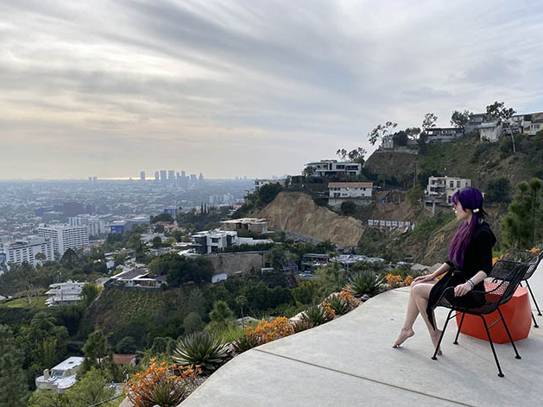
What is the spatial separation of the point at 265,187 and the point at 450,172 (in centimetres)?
2152

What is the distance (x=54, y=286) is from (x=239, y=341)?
38.9 meters

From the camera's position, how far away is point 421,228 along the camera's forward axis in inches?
1332

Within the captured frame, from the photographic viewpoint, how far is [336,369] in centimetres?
292

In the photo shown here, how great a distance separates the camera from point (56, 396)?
14.1 m

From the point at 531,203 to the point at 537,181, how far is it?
0.68 metres

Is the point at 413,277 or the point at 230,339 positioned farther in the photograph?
the point at 413,277

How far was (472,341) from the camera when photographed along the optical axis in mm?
3380

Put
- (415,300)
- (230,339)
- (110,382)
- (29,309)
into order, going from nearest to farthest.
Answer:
(415,300) < (230,339) < (110,382) < (29,309)

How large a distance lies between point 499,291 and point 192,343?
8.62 feet

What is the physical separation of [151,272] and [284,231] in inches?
631

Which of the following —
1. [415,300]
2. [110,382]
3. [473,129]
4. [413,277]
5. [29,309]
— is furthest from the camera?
[473,129]

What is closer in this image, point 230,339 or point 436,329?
point 436,329

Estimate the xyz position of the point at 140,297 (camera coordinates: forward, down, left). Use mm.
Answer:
(27875, 7010, 9804)

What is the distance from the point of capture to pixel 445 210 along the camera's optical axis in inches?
1395

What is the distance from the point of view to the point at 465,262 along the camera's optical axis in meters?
2.94

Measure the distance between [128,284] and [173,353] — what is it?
27962 millimetres

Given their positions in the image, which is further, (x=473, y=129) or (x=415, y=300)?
(x=473, y=129)

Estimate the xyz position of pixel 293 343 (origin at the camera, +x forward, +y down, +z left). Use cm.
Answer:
(348, 132, -20)

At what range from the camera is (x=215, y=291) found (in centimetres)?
2802

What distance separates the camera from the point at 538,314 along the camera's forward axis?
4.06 metres

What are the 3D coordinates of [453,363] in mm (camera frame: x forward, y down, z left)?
(2949, 1294, -1472)

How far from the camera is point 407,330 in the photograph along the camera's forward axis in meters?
3.22
